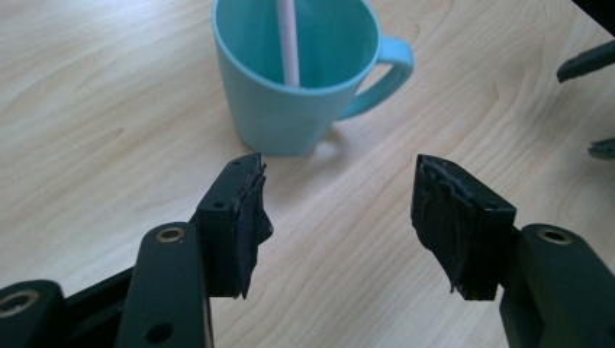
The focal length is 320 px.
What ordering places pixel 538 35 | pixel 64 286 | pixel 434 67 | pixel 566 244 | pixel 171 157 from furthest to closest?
pixel 538 35 → pixel 434 67 → pixel 171 157 → pixel 64 286 → pixel 566 244

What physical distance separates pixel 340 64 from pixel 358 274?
14.7 cm

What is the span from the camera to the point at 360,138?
0.862ft

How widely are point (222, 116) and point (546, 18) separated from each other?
1.334 ft

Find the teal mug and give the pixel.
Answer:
(298, 68)

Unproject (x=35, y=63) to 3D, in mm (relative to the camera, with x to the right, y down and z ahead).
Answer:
(-202, -82, 233)

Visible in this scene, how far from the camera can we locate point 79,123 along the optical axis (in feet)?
0.729

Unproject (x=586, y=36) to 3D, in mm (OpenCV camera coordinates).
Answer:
(341, -166, 379)

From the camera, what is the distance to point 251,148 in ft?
0.777

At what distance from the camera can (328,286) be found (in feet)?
0.702

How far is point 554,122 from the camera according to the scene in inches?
12.41

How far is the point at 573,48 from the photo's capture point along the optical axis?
36.6cm

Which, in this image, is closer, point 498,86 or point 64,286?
point 64,286

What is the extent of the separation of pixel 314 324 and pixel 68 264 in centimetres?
15.6

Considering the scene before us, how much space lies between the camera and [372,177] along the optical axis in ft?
0.824

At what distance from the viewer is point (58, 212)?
198 millimetres

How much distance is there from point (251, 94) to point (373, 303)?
0.523 feet

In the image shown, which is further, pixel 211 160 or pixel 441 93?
pixel 441 93
